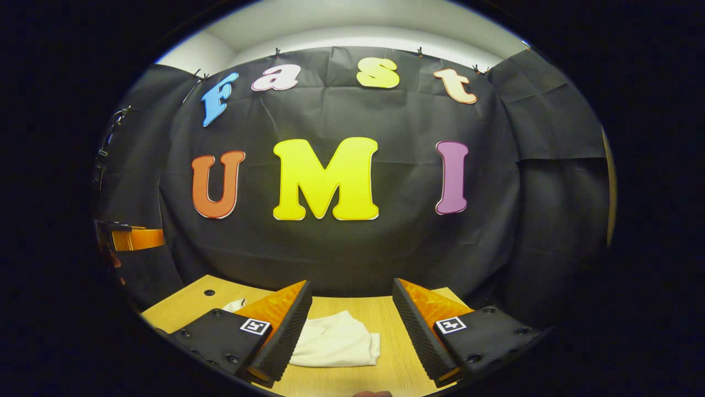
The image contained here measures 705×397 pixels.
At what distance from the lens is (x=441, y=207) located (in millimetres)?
594

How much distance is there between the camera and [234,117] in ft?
1.86

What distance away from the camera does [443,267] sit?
1.977 feet

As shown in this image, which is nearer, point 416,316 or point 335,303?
point 416,316

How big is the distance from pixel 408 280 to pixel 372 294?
0.15m

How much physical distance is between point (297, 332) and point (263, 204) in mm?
577

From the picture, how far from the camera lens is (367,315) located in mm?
480

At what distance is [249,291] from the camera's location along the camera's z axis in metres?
0.56

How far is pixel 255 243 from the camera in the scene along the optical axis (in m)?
0.58

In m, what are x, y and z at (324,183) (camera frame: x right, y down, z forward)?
(-0.094, -0.073, 0.574)

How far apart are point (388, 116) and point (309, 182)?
43.0cm

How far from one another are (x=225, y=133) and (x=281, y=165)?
35.6 centimetres

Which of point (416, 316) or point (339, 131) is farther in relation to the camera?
point (339, 131)

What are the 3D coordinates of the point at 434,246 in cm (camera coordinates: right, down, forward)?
(30.9, 18.8, 59.8)

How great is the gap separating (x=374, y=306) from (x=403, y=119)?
820 mm

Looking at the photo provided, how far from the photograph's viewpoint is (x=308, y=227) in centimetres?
57.5

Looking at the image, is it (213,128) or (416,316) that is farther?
(213,128)

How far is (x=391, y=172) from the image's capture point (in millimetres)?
588

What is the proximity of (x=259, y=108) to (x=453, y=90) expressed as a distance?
95.5 cm

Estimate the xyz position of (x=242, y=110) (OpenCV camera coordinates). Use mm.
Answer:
(-495, -472, 570)

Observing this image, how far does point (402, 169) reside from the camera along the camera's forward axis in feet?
1.94
